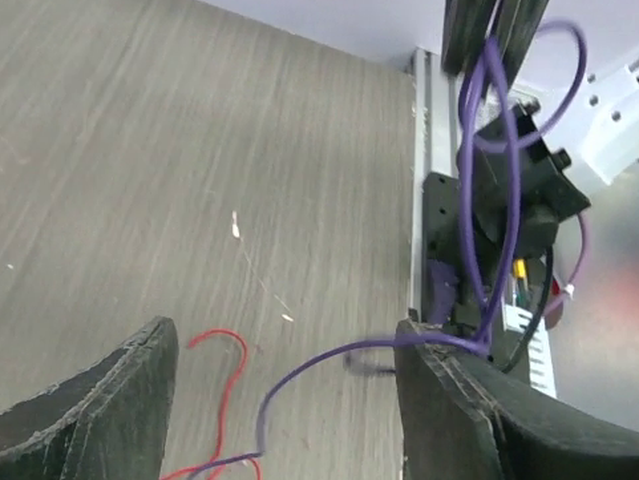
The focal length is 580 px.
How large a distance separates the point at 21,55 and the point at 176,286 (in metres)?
0.263

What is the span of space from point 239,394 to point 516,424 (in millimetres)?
323

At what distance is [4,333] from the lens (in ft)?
1.164

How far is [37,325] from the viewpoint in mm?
365

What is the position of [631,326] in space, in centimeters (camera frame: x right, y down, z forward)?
(28.8, 8.0, 53.2)

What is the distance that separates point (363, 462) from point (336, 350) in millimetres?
81

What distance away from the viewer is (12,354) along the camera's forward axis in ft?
1.144

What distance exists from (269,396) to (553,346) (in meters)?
0.255

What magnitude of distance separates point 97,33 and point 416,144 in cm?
32.8

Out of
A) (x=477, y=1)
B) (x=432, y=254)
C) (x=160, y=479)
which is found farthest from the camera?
(x=432, y=254)

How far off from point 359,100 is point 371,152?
0.241ft

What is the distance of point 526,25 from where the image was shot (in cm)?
11.0

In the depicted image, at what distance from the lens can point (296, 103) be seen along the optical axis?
57.3 centimetres

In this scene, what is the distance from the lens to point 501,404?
0.286 ft

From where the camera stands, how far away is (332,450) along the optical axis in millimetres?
377

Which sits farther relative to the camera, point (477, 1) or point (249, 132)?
point (249, 132)

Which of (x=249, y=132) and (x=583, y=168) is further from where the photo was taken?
(x=249, y=132)

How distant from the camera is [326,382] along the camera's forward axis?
0.405 m

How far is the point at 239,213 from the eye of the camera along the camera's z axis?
0.470 metres

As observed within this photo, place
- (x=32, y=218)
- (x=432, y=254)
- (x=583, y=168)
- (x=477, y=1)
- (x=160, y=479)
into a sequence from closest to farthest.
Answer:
(x=477, y=1) < (x=160, y=479) < (x=583, y=168) < (x=32, y=218) < (x=432, y=254)

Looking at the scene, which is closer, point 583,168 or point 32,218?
point 583,168

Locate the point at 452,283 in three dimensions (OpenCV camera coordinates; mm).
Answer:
(110, 37, 481)

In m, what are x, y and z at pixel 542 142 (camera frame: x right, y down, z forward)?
(0.148, -0.064, 0.386)
